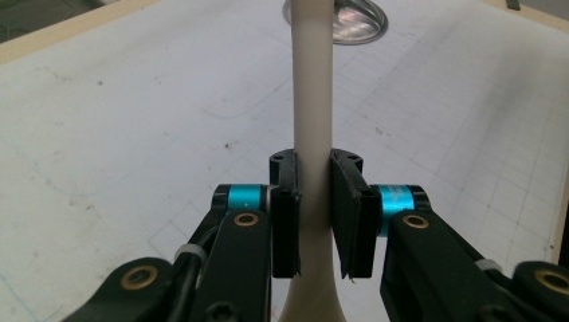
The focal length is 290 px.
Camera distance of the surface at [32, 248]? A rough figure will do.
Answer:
It's roughly 20 cm from the lens.
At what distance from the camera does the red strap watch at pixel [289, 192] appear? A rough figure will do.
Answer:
I don't see a red strap watch.
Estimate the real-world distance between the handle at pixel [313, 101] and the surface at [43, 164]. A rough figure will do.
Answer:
Somewhere around 25 cm.
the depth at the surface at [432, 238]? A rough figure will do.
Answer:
Roughly 6 cm from the viewpoint.
